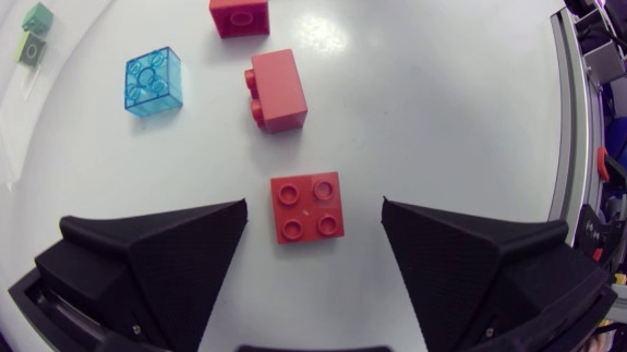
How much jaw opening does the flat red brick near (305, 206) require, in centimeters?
Around 3.1 centimeters
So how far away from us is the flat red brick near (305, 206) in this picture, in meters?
Around 0.110 meters
